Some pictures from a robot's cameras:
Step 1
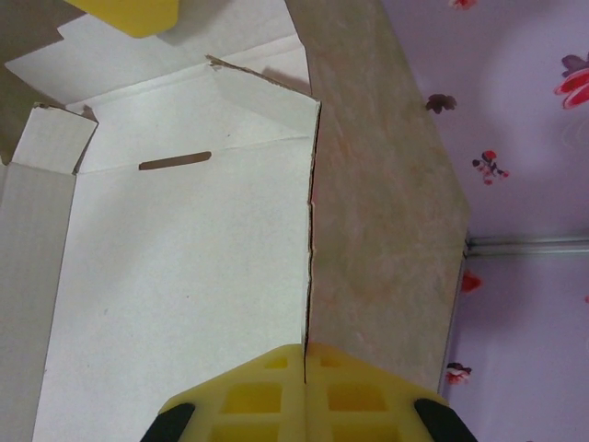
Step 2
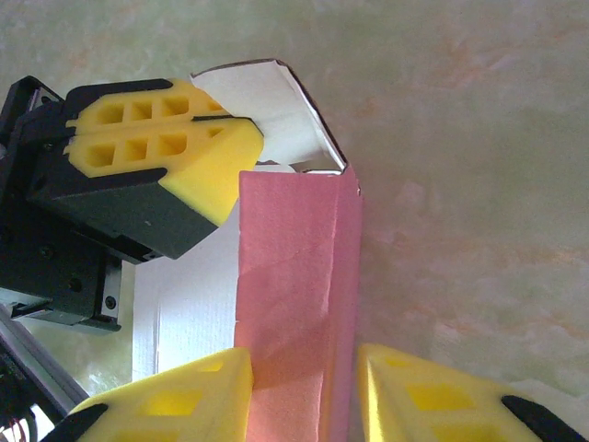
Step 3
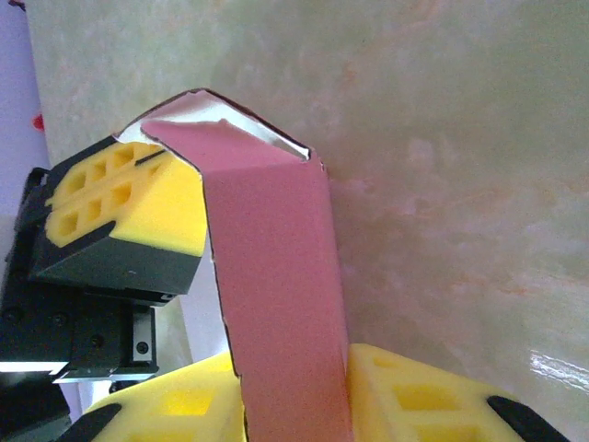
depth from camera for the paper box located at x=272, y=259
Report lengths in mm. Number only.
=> 68
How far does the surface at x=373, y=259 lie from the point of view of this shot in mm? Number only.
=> 196
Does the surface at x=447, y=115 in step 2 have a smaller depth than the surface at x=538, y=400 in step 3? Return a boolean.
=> False
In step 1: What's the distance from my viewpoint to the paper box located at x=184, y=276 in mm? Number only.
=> 145
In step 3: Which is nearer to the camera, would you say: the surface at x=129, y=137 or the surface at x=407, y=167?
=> surface at x=129, y=137
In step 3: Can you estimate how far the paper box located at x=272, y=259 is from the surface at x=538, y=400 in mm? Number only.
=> 155
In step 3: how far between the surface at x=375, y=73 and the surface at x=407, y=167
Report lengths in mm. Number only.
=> 49
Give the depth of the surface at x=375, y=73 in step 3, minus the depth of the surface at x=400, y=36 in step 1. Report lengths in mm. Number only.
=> -299
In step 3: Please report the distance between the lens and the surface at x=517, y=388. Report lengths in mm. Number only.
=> 158
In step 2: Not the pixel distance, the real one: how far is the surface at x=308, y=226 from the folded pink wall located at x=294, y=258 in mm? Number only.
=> 9
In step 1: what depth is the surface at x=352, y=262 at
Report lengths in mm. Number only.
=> 350
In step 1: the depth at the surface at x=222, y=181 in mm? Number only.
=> 146
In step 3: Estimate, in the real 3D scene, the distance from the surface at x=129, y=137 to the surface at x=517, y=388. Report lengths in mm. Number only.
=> 196
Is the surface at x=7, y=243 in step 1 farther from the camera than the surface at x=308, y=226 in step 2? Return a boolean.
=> True
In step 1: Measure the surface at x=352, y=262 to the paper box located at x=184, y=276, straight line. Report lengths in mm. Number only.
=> 228
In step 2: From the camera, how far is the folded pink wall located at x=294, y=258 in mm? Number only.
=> 90
